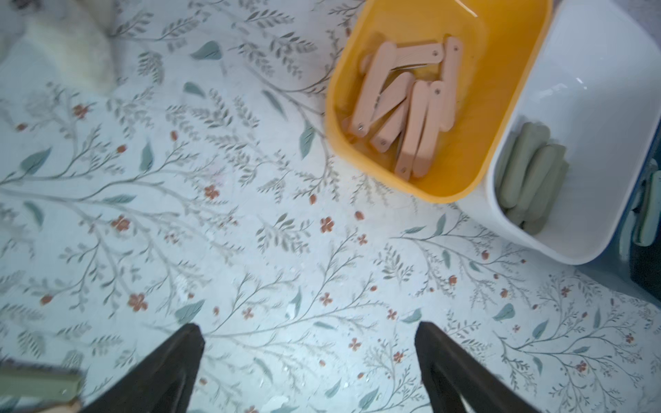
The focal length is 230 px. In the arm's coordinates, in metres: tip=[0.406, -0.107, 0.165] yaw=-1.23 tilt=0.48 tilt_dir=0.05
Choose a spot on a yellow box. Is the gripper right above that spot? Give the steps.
Yellow box: at (501, 29)
Where the gripper would land: (294, 253)
Offset right in the image ≈ 0.235 m
Offset up in the image ≈ 0.232 m
Image right, in the arm's axes = (cos(yaw), sin(yaw)) = (cos(-1.23), sin(-1.23)) = (0.334, -0.942)
Image up, in the arm's axes = (-sin(yaw), cos(yaw)) = (0.942, 0.334)
Move = offset right × image right + offset up × image up = 0.235 × (0.334, -0.942) + 0.232 × (0.942, 0.334) = (0.297, -0.144) m
Goal = tip + move = (0.406, -0.107) + (0.297, -0.144) = (0.703, -0.251) m
Length of the move = √(0.297² + (-0.144)²) = 0.330 m
Lined up (within 0.02 m)? 0.330 ≥ 0.02, so no
